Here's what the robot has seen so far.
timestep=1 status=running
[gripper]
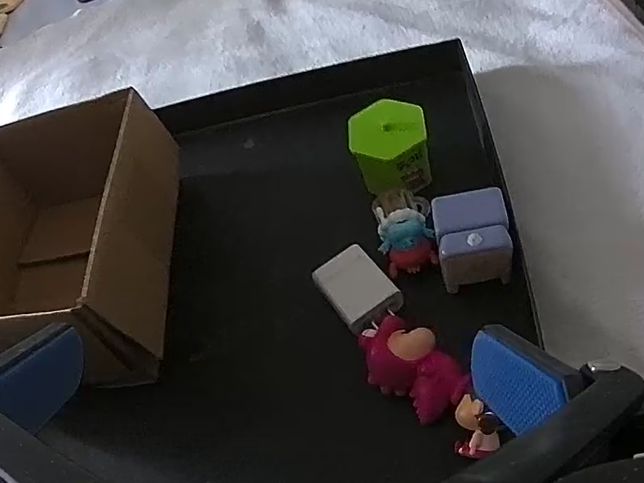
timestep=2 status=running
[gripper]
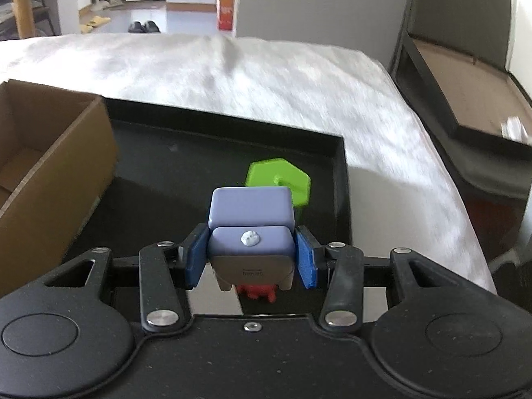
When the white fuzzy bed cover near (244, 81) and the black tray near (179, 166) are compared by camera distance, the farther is the white fuzzy bed cover.
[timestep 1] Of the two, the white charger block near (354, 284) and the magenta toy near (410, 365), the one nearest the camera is the magenta toy.
